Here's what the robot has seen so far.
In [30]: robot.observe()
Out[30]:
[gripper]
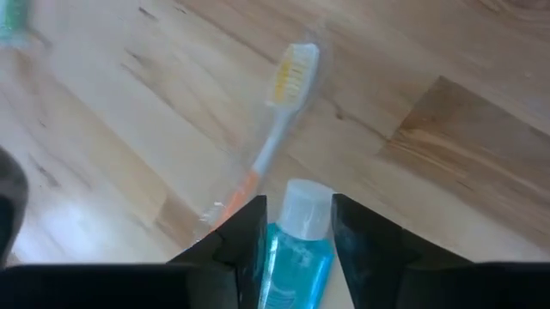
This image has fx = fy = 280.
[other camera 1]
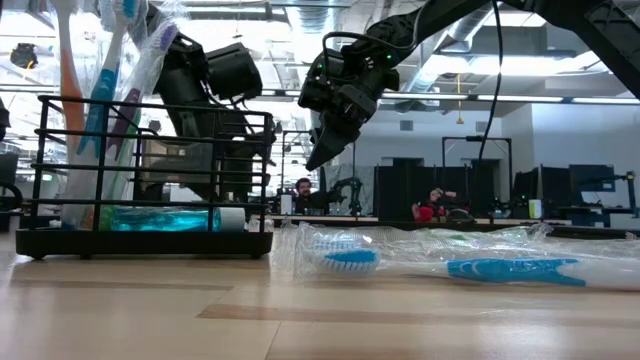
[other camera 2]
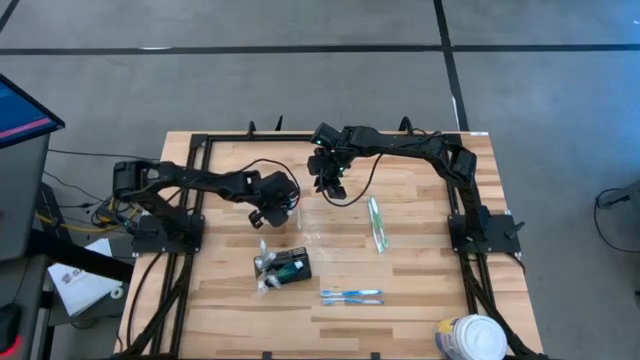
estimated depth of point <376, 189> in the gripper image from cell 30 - 124 mm
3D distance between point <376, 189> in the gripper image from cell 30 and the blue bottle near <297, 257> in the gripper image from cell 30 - 48 mm
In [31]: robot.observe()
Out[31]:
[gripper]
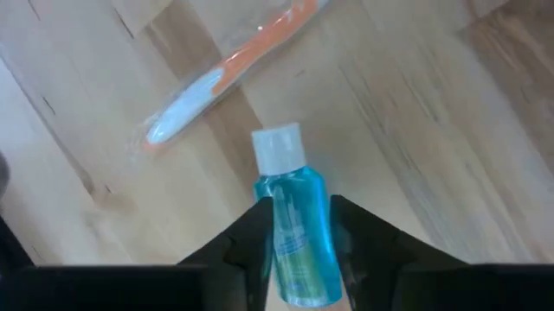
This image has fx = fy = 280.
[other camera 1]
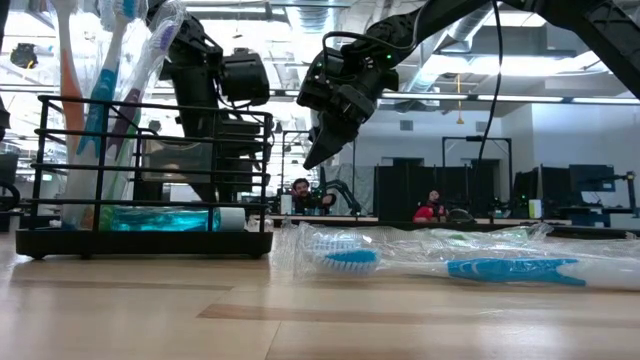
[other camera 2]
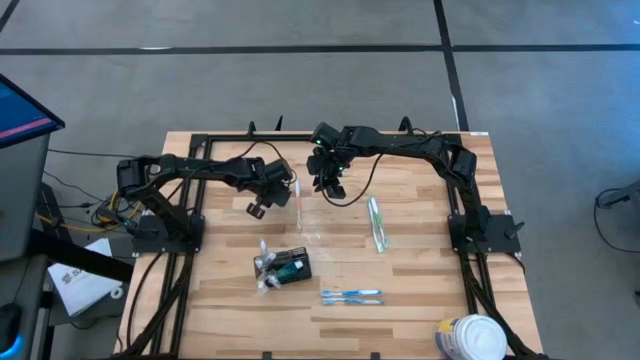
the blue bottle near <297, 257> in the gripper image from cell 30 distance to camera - 127 mm
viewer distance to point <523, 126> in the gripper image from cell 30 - 100 mm
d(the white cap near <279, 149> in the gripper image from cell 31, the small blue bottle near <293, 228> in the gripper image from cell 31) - 35 mm
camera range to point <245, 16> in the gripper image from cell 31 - 131 mm
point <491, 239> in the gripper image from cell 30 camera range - 109 mm
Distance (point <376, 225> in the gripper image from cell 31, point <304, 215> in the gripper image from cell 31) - 46 mm
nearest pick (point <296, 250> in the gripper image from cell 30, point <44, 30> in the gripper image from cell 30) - Point <296, 250> in the gripper image from cell 30
